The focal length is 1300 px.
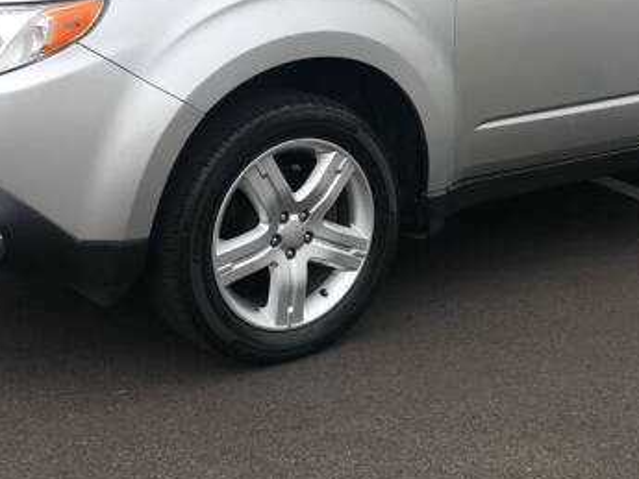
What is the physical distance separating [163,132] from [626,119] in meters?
1.85

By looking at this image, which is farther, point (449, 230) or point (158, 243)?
point (449, 230)

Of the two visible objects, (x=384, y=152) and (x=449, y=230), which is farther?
(x=449, y=230)

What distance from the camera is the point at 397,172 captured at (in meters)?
4.08

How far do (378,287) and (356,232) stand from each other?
0.49m

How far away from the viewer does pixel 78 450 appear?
11.0 feet

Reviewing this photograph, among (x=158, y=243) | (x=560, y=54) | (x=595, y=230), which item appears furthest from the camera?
(x=595, y=230)

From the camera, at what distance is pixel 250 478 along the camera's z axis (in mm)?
3196

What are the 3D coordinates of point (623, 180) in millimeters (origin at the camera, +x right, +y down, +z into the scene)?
(1391, -270, 5925)

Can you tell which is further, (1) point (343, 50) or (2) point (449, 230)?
(2) point (449, 230)

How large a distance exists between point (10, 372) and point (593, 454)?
1655mm

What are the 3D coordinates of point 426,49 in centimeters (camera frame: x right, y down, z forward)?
(32, -57, 386)

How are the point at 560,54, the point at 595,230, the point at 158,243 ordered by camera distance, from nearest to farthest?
the point at 158,243, the point at 560,54, the point at 595,230

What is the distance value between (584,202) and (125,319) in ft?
7.35

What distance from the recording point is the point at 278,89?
145 inches

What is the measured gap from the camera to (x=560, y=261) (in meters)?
4.79

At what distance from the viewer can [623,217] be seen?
5338mm

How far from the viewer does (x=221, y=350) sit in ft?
12.2

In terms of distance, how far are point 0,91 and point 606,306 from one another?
2.14 m

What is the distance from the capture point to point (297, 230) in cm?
376

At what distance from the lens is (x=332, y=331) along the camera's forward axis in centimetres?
391

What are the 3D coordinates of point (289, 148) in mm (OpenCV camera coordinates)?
(-83, -256, 3668)

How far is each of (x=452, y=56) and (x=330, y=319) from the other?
34.5 inches
